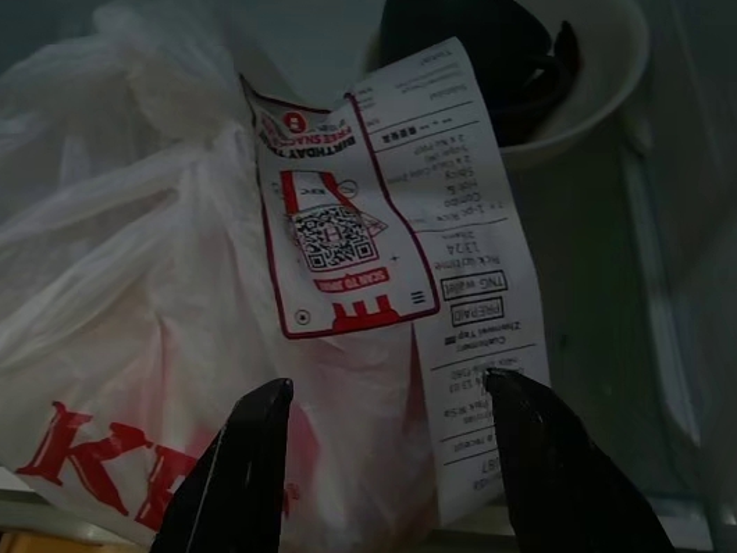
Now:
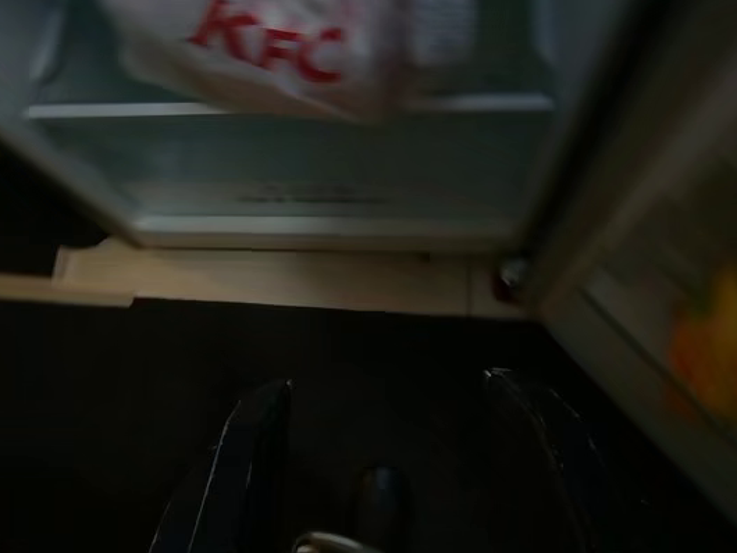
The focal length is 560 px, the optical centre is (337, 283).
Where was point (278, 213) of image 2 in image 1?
hidden
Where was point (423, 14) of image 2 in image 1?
[455, 427]
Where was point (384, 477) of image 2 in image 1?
out of view
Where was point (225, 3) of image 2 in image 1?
[79, 419]
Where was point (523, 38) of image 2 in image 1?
[640, 389]
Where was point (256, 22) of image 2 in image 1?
[139, 443]
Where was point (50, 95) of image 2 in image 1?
out of view
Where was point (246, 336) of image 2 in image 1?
out of view
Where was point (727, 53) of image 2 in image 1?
out of view
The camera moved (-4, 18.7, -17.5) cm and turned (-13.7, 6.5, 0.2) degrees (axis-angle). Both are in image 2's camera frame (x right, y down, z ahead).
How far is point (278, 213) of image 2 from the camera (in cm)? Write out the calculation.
In image 1: hidden, so can't triangulate
Depth by eye ≈ 67.1 cm
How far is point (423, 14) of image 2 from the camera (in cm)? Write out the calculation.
In image 1: (455, 427)
Lens distortion: small
With the camera's turn undone = (455, 427) rotated by (13.7, -6.5, -0.2) degrees = (387, 288)
Parallax in y = 288 − 14 = 274 px
Pixels from centre = 288 − 283 = 5 px
Depth = (focal length × move down − pixels from centre × move ahead) / parallax = (560 × 18.7 − 5 × (-17.5)) / 274 = (10472 − (-87.5)) / 274 = 10559.5 / 274 = 38.5 cm
